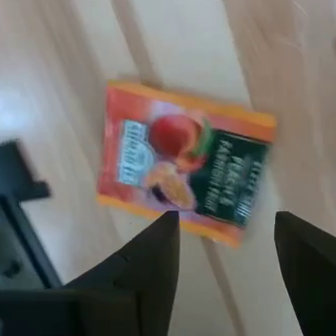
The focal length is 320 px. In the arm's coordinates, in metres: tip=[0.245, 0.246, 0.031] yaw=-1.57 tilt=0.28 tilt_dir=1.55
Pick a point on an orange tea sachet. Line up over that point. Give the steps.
Orange tea sachet: at (182, 163)
Where the gripper would land: (244, 178)
Offset right in the image ≈ -0.028 m
Offset up in the image ≈ 0.005 m
Image right, in the arm's axes = (cos(yaw), sin(yaw)) = (cos(-1.57), sin(-1.57)) = (0.001, -1.000)
Image up, in the arm's axes = (-sin(yaw), cos(yaw)) = (1.000, 0.001)
Move = offset right × image right + offset up × image up = -0.028 × (0.001, -1.000) + 0.005 × (1.000, 0.001) = (0.005, 0.028) m
Target = tip + move = (0.245, 0.246) + (0.005, 0.028) = (0.250, 0.274) m
Length of the move = √(0.005² + 0.028²) = 0.028 m
Lined up already (within 0.02 m)? 0.028 ≥ 0.02, so no
